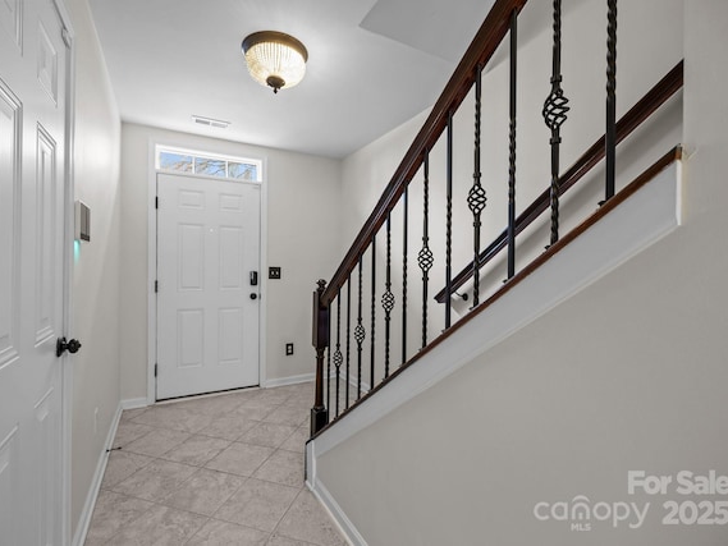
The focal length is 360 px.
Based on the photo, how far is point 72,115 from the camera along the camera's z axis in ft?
4.42

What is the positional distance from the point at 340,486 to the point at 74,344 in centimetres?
128

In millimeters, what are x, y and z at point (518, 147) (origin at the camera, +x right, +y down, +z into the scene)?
(883, -719, 2076)

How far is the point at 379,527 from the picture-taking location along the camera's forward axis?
54.8 inches

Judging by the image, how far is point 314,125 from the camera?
10.2 feet

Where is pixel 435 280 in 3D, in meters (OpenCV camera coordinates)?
(0.54, 0.06, 2.72)

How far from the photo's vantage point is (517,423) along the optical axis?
0.86 metres

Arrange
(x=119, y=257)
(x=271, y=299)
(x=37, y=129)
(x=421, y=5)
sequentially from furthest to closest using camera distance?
1. (x=271, y=299)
2. (x=119, y=257)
3. (x=421, y=5)
4. (x=37, y=129)

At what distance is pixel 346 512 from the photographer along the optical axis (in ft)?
5.33

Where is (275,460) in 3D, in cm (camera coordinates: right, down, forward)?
(-56, 119, 223)

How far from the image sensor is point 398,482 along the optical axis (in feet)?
4.20

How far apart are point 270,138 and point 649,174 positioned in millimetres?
3272

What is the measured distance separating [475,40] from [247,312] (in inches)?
124

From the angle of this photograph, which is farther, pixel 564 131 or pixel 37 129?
pixel 564 131

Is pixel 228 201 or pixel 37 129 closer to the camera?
pixel 37 129

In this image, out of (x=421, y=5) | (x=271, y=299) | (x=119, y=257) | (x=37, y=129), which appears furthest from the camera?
(x=271, y=299)

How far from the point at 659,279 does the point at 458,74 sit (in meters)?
0.74

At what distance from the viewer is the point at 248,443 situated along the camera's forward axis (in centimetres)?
245

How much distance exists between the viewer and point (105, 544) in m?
1.52

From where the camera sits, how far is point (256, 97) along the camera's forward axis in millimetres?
2614

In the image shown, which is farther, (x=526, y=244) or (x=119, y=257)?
(x=119, y=257)

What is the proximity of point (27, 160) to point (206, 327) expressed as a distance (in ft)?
8.56

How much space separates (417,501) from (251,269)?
2.82m
